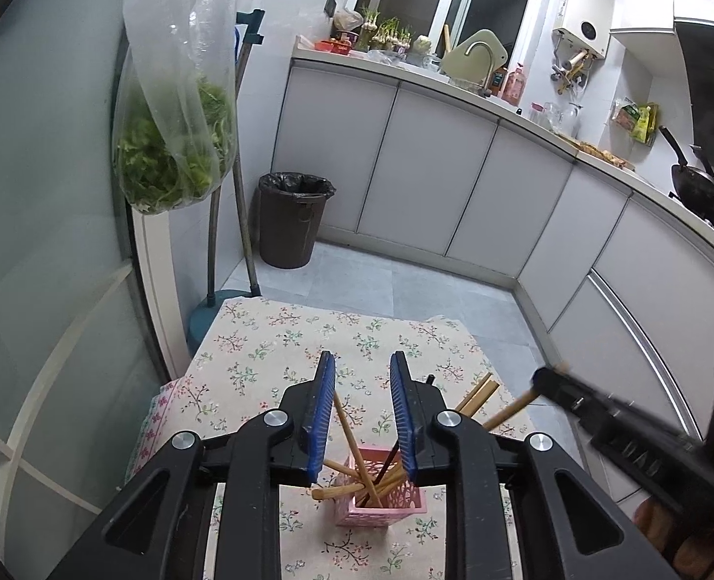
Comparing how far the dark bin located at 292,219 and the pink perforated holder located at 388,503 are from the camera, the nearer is the pink perforated holder.
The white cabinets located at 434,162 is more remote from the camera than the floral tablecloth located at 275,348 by 60 cm.
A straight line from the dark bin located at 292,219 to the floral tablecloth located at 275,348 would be 62 cm long.
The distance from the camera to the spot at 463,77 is 118 cm.
